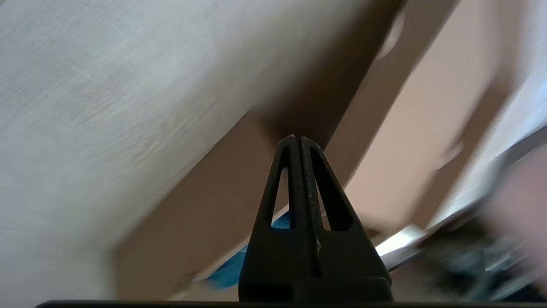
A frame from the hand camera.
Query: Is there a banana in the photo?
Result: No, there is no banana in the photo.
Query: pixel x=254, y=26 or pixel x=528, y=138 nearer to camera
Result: pixel x=254, y=26
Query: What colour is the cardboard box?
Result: Brown
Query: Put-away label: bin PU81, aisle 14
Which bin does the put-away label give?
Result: The label gives bin PU81.
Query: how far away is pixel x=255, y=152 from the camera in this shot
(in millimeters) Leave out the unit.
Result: 297
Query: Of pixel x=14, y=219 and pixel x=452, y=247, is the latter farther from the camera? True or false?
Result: true
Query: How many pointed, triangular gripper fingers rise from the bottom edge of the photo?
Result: There is one pointed, triangular gripper finger.
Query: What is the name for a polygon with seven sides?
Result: A heptagon
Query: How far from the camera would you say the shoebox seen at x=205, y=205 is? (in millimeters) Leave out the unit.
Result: 319
